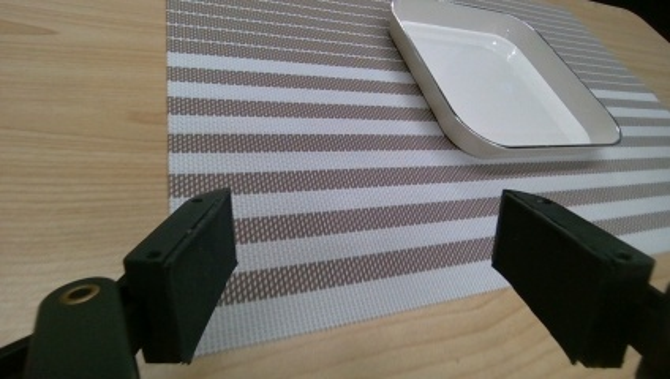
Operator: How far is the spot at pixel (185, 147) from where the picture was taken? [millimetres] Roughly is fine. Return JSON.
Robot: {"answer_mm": 151}
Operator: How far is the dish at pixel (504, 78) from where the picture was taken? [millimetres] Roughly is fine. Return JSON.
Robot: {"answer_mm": 272}
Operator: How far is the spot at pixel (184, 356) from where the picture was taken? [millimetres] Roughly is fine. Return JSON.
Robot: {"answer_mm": 68}
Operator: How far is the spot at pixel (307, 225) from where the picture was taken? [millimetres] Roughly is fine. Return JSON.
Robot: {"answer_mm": 148}
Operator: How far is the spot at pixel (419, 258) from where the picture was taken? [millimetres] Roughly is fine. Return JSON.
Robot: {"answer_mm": 157}
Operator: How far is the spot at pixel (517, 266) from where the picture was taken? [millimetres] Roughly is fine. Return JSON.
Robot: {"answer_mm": 89}
